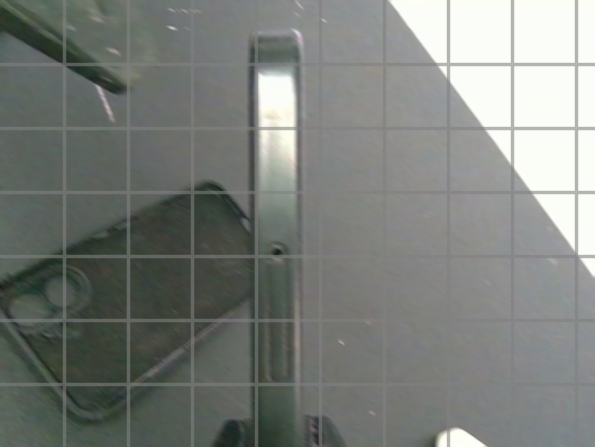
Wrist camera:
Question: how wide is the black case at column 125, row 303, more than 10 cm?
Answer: no

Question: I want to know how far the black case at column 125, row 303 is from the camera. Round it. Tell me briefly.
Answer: 24 cm, roughly.

